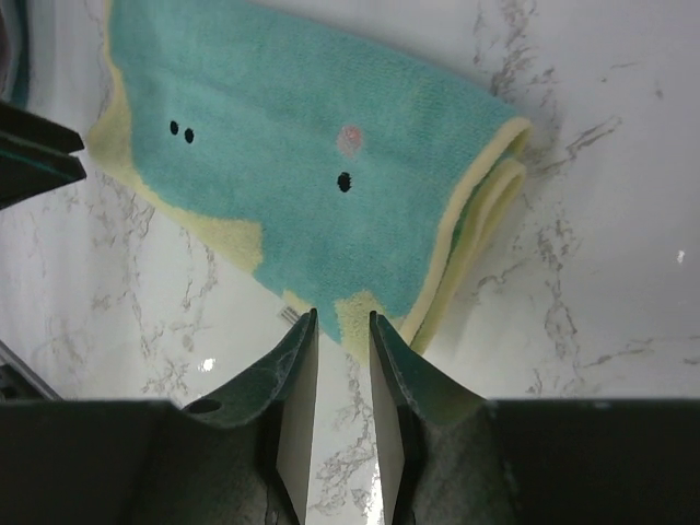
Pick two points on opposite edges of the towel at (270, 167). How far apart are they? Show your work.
Actual size ~ 12.8 cm
Endpoints: (220, 252), (350, 34)
Size in the image = sqrt((350 - 220)**2 + (252 - 34)**2) = 254 px
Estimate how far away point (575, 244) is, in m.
0.161
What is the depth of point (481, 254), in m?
0.181
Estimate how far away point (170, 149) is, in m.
0.255
